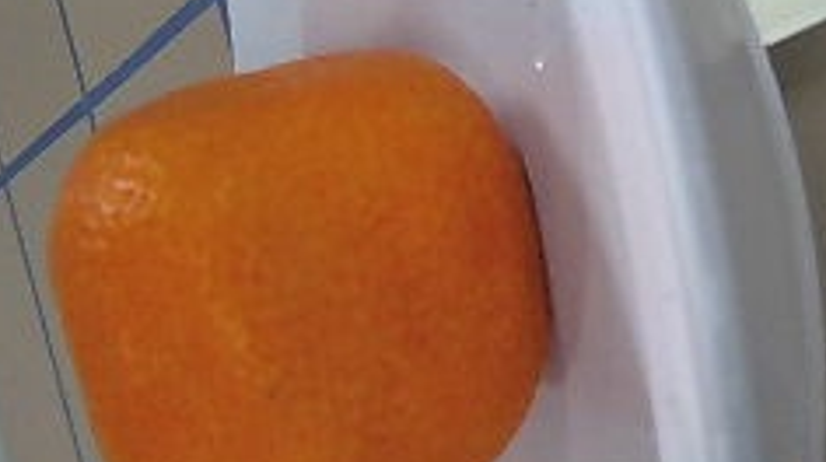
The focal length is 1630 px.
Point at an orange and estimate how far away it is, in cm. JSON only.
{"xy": [292, 250], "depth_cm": 23.2}
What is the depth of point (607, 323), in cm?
22.0
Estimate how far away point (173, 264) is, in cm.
23.0
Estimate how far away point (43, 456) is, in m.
1.142
